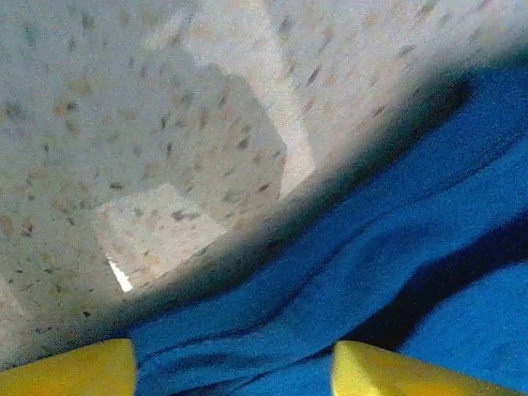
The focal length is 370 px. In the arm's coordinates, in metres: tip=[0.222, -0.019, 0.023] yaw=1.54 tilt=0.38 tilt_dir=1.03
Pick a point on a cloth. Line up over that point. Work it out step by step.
Cloth: pixel (412, 267)
Spot straight below the gripper: (228, 348)
Offset right in the image ≈ 0.051 m
Offset up in the image ≈ 0.016 m
Image right, in the arm's axes = (cos(yaw), sin(yaw)) = (cos(1.54), sin(1.54)) = (0.031, 1.000)
Image up, in the arm's axes = (-sin(yaw), cos(yaw)) = (-1.000, 0.031)
Move = offset right * image right + offset up * image up = 0.051 * (0.031, 1.000) + 0.016 * (-1.000, 0.031) = (-0.014, 0.051) m
Goal = tip + move = (0.222, -0.019) + (-0.014, 0.051) = (0.208, 0.032) m
Length of the move = sqrt((-0.014)^2 + 0.051^2) = 0.053 m
Lined up to begin with (within 0.02 m)? 0.053 >= 0.02, so no
